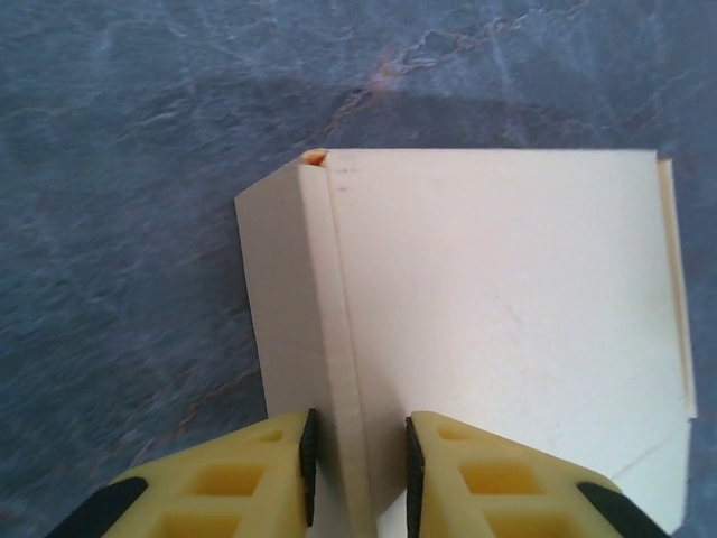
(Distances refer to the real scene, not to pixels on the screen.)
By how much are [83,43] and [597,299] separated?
151 mm

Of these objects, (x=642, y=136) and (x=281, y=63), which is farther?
(x=642, y=136)

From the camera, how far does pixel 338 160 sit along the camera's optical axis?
0.086 m

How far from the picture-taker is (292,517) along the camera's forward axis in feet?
0.223

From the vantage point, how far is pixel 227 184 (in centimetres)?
11.5

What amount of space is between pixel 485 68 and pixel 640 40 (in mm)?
137

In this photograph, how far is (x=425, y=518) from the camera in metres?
0.066

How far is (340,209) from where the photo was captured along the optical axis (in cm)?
8.6

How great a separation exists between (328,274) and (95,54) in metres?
0.075

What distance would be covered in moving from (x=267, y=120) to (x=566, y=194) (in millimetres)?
87

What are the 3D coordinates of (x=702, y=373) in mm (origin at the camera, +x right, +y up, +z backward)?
(217, -64, -271)

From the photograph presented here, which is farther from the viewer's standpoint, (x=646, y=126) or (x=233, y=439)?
(x=646, y=126)

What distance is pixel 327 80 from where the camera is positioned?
132 mm

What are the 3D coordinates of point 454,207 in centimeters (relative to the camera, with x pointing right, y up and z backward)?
(2.3, 1.4, -10.1)

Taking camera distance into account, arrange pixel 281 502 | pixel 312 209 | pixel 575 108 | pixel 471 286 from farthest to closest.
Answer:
1. pixel 575 108
2. pixel 471 286
3. pixel 312 209
4. pixel 281 502

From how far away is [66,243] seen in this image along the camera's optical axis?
95mm

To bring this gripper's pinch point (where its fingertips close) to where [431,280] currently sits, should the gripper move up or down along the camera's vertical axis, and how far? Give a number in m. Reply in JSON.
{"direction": "up", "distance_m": 0.032}

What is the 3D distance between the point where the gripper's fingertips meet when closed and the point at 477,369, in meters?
0.032

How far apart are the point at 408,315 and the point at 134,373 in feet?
0.212

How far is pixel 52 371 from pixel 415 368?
0.078 meters

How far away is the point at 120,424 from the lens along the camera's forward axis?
3.93 inches

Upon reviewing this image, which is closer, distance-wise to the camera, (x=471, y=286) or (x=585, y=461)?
(x=471, y=286)

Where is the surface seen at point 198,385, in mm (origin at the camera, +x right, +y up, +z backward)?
(-38, -29, -109)

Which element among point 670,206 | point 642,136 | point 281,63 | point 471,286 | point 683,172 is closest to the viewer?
point 471,286

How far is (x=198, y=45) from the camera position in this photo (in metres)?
0.112

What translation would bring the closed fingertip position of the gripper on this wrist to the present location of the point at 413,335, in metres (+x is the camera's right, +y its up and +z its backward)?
(0.012, 0.021, 0.000)

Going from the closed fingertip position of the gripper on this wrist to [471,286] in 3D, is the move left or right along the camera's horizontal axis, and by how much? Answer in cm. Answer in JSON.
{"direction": "right", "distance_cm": 2.7}
